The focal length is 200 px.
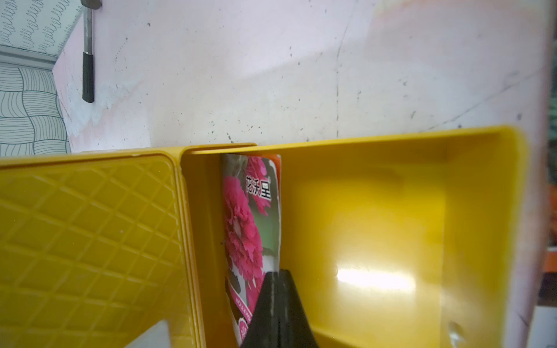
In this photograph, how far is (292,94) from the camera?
0.479ft

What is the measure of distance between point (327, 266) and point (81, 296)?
0.133m

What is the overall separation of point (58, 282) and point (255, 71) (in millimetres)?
158

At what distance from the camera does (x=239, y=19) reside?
0.162 metres

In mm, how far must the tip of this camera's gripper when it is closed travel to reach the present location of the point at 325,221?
57

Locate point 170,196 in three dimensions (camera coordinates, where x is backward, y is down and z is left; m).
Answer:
(-0.103, 0.013, 0.055)

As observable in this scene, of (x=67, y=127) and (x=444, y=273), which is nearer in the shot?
(x=444, y=273)

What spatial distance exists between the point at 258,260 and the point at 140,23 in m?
0.303

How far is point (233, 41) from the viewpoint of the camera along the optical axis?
169mm

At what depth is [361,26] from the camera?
0.116m

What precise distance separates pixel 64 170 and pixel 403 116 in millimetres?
157

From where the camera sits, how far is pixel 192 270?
11.6cm

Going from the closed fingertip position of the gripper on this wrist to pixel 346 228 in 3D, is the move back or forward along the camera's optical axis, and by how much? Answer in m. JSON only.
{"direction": "forward", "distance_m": 0.036}

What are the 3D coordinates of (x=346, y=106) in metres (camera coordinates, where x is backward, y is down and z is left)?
(-0.127, -0.039, -0.046)

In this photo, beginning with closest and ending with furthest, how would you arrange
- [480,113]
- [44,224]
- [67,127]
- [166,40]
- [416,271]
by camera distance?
[44,224] → [480,113] → [416,271] → [166,40] → [67,127]

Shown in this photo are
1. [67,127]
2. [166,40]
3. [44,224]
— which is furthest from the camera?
[67,127]

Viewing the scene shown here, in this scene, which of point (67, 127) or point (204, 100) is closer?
point (204, 100)

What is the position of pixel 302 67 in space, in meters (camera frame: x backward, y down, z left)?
(-0.139, -0.069, -0.019)

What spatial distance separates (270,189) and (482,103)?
10.8cm

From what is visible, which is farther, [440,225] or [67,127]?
[67,127]

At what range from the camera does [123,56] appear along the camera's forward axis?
0.281m

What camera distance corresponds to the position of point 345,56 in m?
0.123

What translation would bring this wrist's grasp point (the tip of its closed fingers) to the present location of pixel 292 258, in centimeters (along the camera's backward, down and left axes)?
(-5.9, 1.4, -1.3)

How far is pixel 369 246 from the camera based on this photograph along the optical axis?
127 millimetres

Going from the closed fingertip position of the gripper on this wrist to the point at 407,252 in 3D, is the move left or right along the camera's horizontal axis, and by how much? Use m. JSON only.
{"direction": "right", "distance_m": 0.078}

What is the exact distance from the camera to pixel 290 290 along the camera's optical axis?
0.256 feet

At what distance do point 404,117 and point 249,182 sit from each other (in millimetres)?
96
